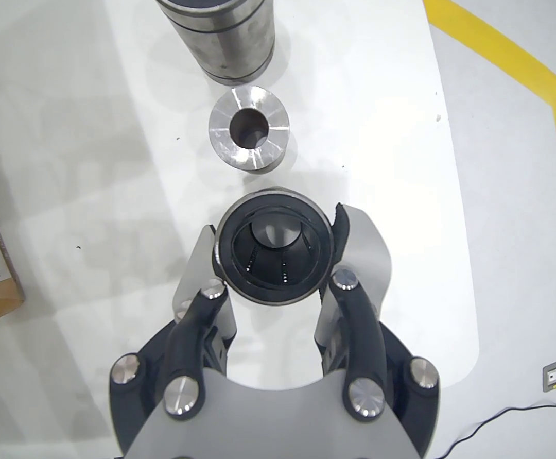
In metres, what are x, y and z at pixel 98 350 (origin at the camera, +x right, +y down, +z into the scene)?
(-0.144, 0.096, 0.192)

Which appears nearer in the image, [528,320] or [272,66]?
[272,66]

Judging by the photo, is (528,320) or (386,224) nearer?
(386,224)

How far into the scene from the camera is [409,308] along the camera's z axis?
0.180 meters

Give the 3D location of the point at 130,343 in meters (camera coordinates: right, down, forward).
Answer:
(-0.116, 0.089, 0.190)

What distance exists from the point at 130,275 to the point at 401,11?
0.850ft

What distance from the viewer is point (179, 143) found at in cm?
16.3

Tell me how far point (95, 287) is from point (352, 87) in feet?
0.760

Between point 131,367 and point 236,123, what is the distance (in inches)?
4.09

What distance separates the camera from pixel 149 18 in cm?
15.0

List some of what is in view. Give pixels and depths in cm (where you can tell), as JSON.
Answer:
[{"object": "short black-lined bearing", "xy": [274, 243]}, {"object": "taller steel bearing", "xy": [213, 21], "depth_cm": 9.2}, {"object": "small steel ring", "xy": [249, 135]}]

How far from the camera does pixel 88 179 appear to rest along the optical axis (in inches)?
6.65

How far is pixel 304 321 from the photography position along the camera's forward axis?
7.17 inches

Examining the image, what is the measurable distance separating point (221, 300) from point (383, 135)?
144 mm

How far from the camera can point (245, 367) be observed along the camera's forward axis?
0.190 m

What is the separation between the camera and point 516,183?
2.319 feet

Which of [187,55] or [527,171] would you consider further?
[527,171]

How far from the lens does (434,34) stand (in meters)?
0.655
